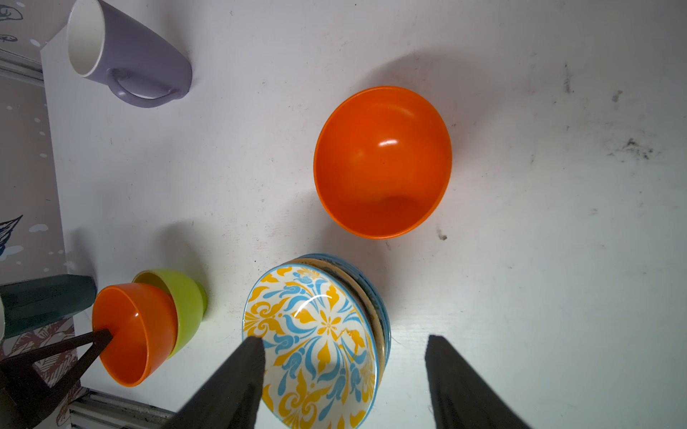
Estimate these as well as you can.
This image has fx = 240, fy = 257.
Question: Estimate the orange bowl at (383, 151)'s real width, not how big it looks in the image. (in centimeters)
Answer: 11.2 centimeters

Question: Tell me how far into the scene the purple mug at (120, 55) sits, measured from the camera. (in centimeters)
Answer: 26.4 centimeters

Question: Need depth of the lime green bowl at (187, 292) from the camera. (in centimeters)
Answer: 31.3 centimeters

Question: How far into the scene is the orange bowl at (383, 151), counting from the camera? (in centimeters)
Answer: 23.4 centimeters

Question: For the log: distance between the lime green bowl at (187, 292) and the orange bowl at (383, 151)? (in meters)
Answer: 0.297 meters

